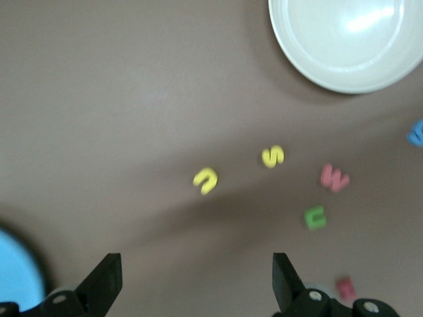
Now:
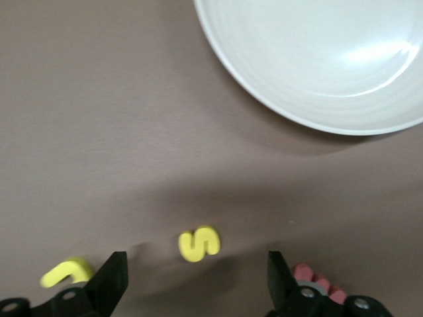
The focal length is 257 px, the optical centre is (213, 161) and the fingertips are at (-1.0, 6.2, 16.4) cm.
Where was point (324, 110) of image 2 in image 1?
[331, 72]
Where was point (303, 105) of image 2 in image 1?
[318, 68]
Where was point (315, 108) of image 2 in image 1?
[325, 71]
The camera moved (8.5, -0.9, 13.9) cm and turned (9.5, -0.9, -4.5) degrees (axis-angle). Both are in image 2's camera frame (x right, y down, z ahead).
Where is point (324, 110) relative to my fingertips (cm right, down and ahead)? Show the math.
In image 1: (331, 72)
Lens distortion: small
With the camera's turn undone = (331, 72) rotated by (-9.5, 0.9, 4.5) degrees = (336, 126)
Parallax in y = 126 - 110 = 16 px
Pixels from centre = 126 - 161 = -35 px
Depth = (focal length * move down - pixels from centre * move ahead) / parallax = (257 * (-0.9) - (-35) * 13.9) / 16 = (-231.3 - (-486.5)) / 16 = 255.2 / 16 = 15.9 cm
Right of the camera = (x - centre x) * depth / focal length = (324 - 213) * 15.9 / 257 = 6.9 cm
Down from the camera = (y - centre y) * depth / focal length = (110 - 161) * 15.9 / 257 = -3.2 cm
Offset = (right, down, depth) - fingertips = (6.9, -3.2, 15.9) - (-1.0, 6.2, 16.4) = (7.9, -9.4, -0.5) cm
If I closed now, would that point be between the fingertips? no
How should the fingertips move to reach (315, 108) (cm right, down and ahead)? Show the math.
In image 1: (325, 71)
Lens distortion: small
With the camera's turn undone = (325, 71) rotated by (-9.5, 0.9, 4.5) degrees = (330, 125)
Parallax in y = 125 - 108 = 17 px
Pixels from centre = 125 - 161 = -36 px
Depth = (focal length * move down - pixels from centre * move ahead) / parallax = (257 * (-0.9) - (-36) * 13.9) / 17 = (-231.3 - (-500.4)) / 17 = 269.1 / 17 = 15.8 cm
Right of the camera = (x - centre x) * depth / focal length = (315 - 213) * 15.8 / 257 = 6.3 cm
Down from the camera = (y - centre y) * depth / focal length = (108 - 161) * 15.8 / 257 = -3.3 cm
Offset = (right, down, depth) - fingertips = (6.3, -3.3, 15.8) - (-1.0, 6.2, 16.4) = (7.3, -9.5, -0.6) cm
If I closed now, would that point be between the fingertips? no
